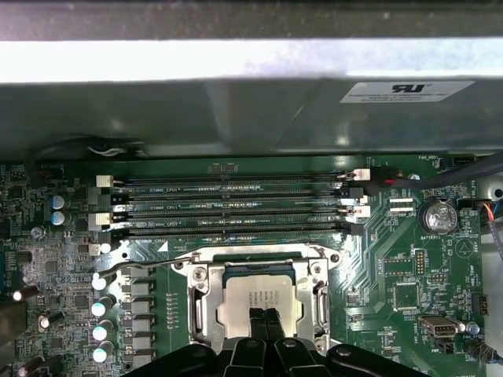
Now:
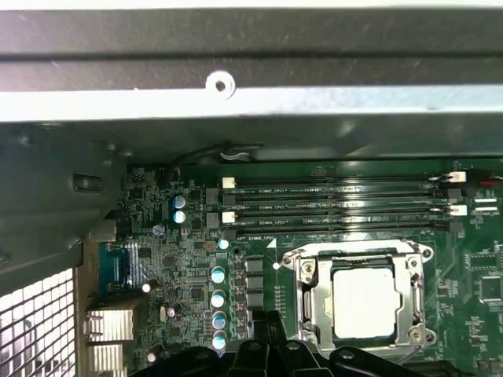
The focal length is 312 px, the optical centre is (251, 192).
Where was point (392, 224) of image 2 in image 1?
[296, 226]
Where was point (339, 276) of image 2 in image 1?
[233, 283]
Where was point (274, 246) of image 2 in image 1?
[166, 250]
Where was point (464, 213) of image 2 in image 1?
[368, 214]
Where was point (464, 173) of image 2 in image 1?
[368, 170]
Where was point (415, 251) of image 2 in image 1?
[320, 256]
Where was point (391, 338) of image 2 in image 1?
hidden
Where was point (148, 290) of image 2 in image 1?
[19, 297]
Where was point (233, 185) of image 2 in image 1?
[109, 184]
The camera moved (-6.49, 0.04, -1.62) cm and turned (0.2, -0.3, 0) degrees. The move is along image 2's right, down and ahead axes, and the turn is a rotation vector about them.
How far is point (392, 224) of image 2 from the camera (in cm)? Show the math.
Match in image 1: (296, 226)
Lens distortion: small
Corrected for the turn = (296, 226) rotated by (-0.2, 0.3, 0) degrees = (298, 227)
Parallax in x = 298 - 392 = -94 px
Pixels from centre = 298 - 251 = 47 px
Depth = (focal length * move right - pixels from centre * move ahead) / parallax = (312 * (-6.49) - 47 * (-1.62)) / (-94) = (-2024.88 - (-76.14)) / (-94) = -1948.74 / (-94) = 20.7 cm
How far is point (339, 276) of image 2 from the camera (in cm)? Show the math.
Match in image 1: (233, 283)
Lens distortion: small
Corrected for the turn = (233, 283) rotated by (-0.2, 0.3, 0) degrees = (235, 284)
Parallax in x = 235 - 339 = -104 px
Pixels from centre = 235 - 251 = -16 px
Depth = (focal length * move right - pixels from centre * move ahead) / parallax = (312 * (-6.49) - (-16) * (-1.62)) / (-104) = (-2024.88 - 25.92) / (-104) = -2050.8 / (-104) = 19.7 cm
